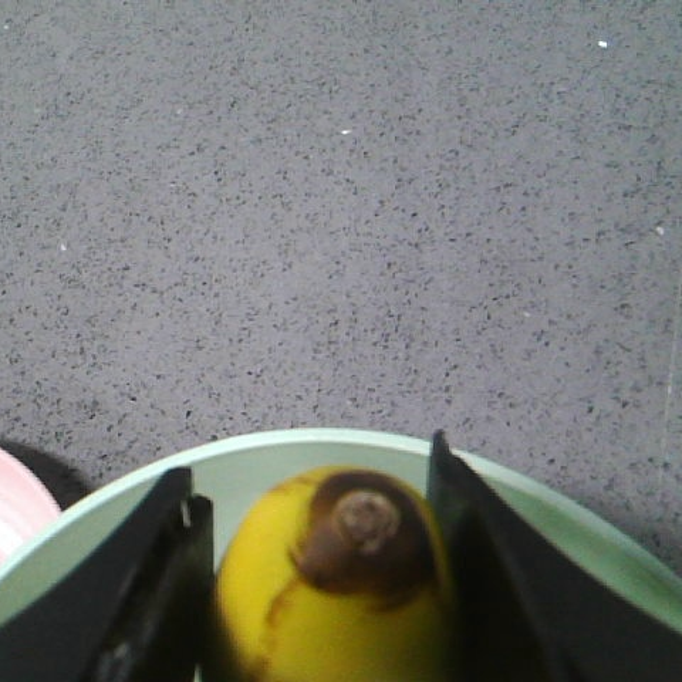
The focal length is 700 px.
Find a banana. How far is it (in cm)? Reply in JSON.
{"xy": [333, 586], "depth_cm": 7.9}
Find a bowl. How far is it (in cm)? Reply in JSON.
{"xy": [236, 469], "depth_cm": 17.2}
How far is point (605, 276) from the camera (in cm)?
28.4
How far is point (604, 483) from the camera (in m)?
0.243
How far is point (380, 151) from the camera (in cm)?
34.1
